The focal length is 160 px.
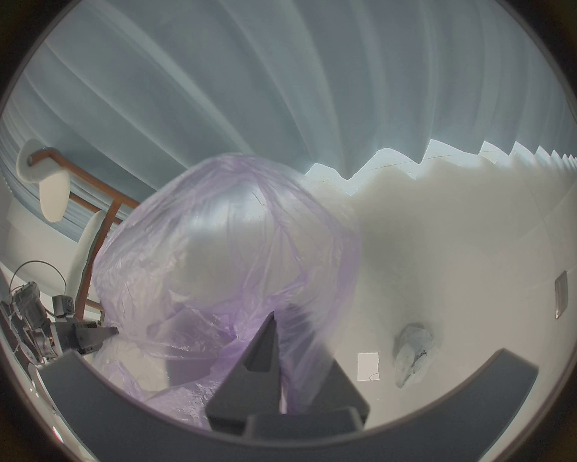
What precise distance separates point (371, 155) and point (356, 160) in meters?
0.060

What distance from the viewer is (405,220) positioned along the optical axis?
12.31 inches

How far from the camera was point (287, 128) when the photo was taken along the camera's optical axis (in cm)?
34.2

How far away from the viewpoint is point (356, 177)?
1.386 ft

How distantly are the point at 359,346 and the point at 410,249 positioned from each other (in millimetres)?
235

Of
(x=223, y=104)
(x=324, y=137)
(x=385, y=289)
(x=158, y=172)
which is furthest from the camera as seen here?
(x=158, y=172)

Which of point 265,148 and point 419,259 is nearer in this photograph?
point 419,259

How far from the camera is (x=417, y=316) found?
22.8 cm

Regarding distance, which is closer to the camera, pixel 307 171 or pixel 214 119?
pixel 214 119

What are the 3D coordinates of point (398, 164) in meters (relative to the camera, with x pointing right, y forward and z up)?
(0.325, 0.374, 0.200)

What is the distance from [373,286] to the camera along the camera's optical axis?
29.6 centimetres

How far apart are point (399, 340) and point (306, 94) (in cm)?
52.0

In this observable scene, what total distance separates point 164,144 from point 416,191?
2.100 feet

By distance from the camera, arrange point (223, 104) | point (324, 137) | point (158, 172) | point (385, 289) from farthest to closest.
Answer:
point (158, 172)
point (324, 137)
point (385, 289)
point (223, 104)

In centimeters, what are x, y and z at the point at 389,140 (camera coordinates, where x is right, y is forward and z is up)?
(28.1, 33.9, 25.0)

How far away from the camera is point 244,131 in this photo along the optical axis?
29.0 cm

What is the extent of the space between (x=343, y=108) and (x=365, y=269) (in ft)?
1.097

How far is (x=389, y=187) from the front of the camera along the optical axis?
363 millimetres

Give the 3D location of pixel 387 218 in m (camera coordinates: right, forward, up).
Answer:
(0.245, 0.337, 0.033)

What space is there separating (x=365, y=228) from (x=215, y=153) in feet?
1.470

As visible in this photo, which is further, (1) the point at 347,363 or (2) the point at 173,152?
(2) the point at 173,152

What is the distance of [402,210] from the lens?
0.325 m

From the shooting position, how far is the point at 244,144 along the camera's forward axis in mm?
310
